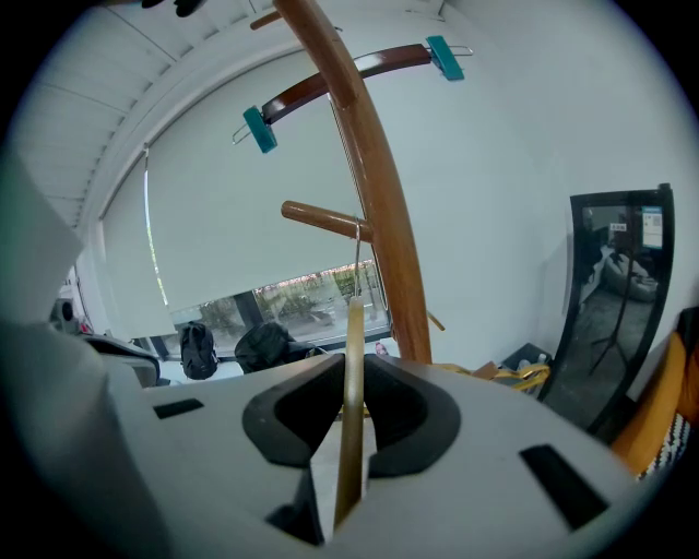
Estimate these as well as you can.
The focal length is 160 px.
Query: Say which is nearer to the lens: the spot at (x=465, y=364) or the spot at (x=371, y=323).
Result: spot at (x=465, y=364)
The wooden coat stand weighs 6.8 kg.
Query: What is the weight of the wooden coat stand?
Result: 6.8 kg
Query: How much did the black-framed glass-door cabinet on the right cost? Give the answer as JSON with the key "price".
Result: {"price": "can't tell from the photo"}
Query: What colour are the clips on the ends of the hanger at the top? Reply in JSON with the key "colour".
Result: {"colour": "teal"}
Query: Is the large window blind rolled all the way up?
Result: No, the blind is pulled down over most of the window.
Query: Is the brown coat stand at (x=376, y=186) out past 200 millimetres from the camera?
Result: No.
